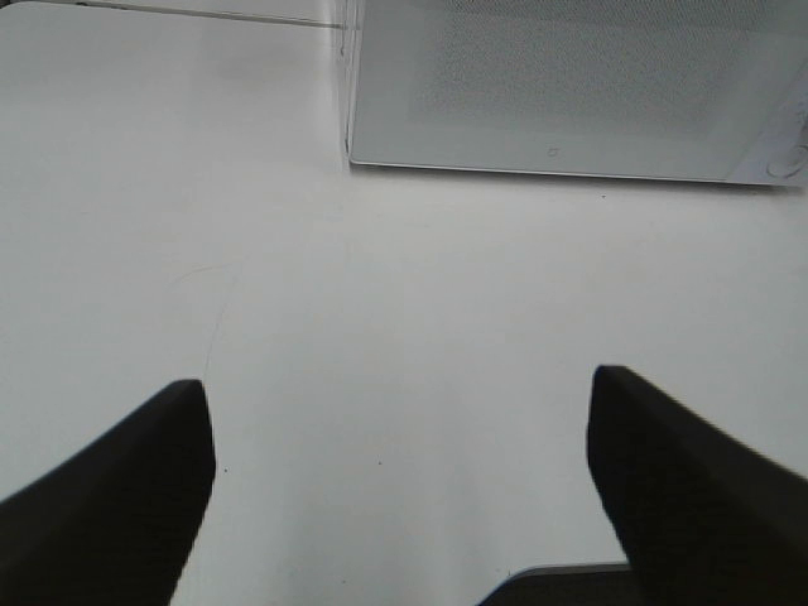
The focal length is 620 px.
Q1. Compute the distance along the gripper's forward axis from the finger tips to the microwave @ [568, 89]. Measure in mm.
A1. 393 mm more.

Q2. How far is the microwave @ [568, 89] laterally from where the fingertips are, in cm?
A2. 13.3 cm to the right.

